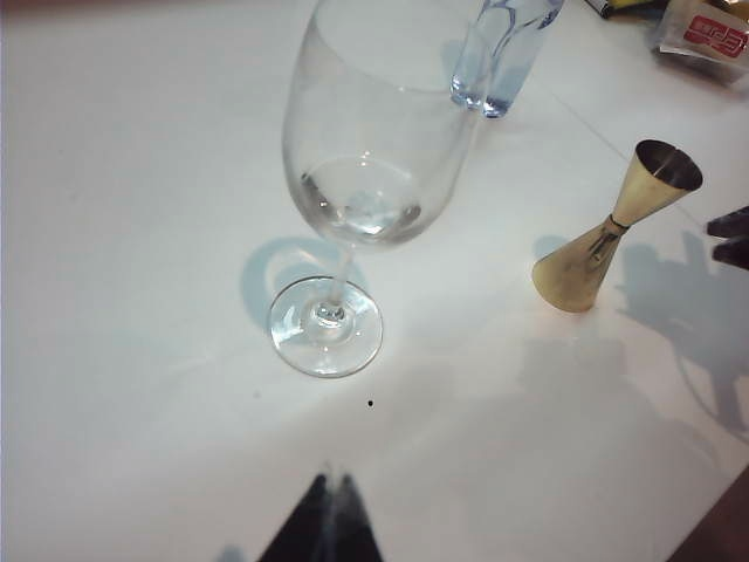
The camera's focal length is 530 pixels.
[request] How deep is the bottle relative to the fingertips, in the gripper's pointing direction?
A) 707 millimeters
B) 156 millimeters
C) 258 millimeters
D) 427 millimeters
[reply] D) 427 millimeters
[request] How far left/right must the TCP travel to sit in line with the bottle?
A) 112 millimeters left
B) 112 millimeters right
[reply] B) 112 millimeters right
[request] In the gripper's frame of reference, is the bottle up or down from the jaws' axis, and how much?
A) 51 millimeters down
B) 51 millimeters up
[reply] B) 51 millimeters up
[request] Please tell me the depth of the jigger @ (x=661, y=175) as seen from the camera.
A) 176 millimeters
B) 589 millimeters
C) 322 millimeters
D) 96 millimeters
[reply] C) 322 millimeters
[request] left or right of the jaws: the jigger
A) left
B) right
[reply] B) right
